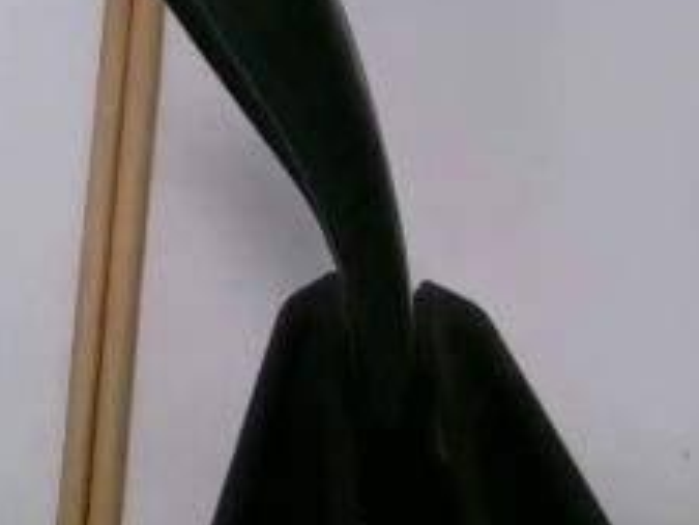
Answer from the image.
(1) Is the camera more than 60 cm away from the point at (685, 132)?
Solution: No.
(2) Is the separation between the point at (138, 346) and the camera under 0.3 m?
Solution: Yes.
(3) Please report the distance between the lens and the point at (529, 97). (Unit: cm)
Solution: 24.0 cm from the camera.
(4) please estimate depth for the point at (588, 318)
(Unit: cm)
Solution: Around 23.5 cm.
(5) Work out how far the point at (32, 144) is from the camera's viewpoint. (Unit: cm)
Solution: I'd say 22.7 cm.
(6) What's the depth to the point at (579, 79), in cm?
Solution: The depth is 24.2 cm.
